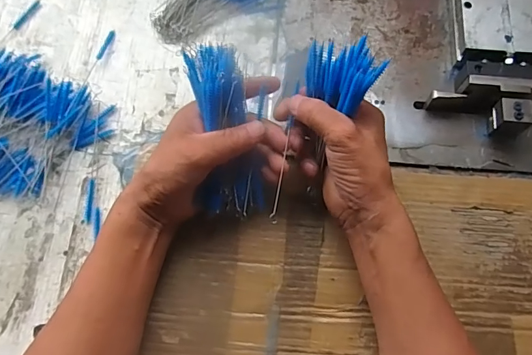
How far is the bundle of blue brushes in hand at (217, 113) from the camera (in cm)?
38.3
